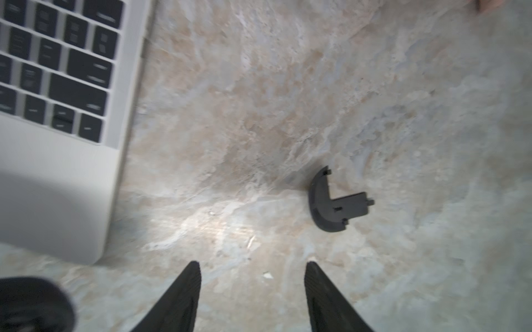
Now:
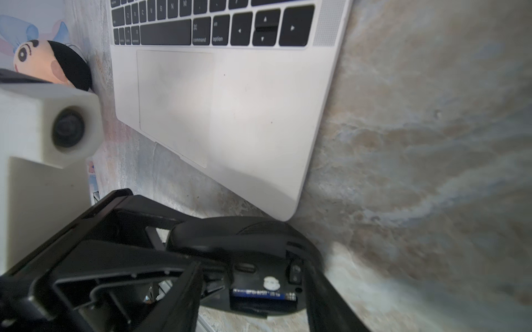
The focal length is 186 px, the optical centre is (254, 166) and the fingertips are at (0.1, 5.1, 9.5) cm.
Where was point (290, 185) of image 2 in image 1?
[96, 235]
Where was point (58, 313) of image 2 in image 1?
out of view
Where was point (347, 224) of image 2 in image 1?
[141, 253]
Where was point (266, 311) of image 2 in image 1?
out of view
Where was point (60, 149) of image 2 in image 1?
out of view
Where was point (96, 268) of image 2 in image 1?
out of view
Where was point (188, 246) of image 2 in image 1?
out of view
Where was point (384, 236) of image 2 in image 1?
[161, 255]
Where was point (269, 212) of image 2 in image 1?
[78, 260]
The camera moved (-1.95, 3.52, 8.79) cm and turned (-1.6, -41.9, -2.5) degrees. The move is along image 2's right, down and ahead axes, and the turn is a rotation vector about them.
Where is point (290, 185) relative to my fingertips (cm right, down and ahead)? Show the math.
Same point in image 1: (96, 235)
Lens distortion: small
With the camera's turn undone = (96, 235) rotated by (1.6, 41.9, 2.5) degrees = (258, 211)
Disparity in x = 258 - 290 = -32 px
Pixels from centre = 258 - 254 = 4 px
Depth = (focal length · move right - pixels from centre · move ahead) / disparity = (186 · (-1.95) - 4 · 8.79) / (-32) = (-362.7 - 35.16) / (-32) = -397.86 / (-32) = 12.4 cm
Right of the camera = (x - centre x) · depth / focal length = (290 - 254) · 12.4 / 186 = 2.4 cm
Down from the camera = (y - centre y) · depth / focal length = (185 - 166) · 12.4 / 186 = 1.3 cm
From the fingertips = (right, down, depth) - fingertips = (2.4, 1.3, 12.4) - (0.1, 5.1, 9.5) = (2.3, -3.8, 2.9) cm
Between the fingers? no
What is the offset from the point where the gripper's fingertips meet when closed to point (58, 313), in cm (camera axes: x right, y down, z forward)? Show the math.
Same point in image 1: out of view, so can't triangulate
Estimated depth ≈ 9.3 cm
Right of the camera ≈ -9.8 cm
Down from the camera ≈ 6.9 cm
From the fingertips = (right, down, depth) - fingertips = (-9.8, 6.9, 9.3) - (0.1, 5.1, 9.5) = (-9.9, 1.8, -0.2) cm
Between the fingers? no
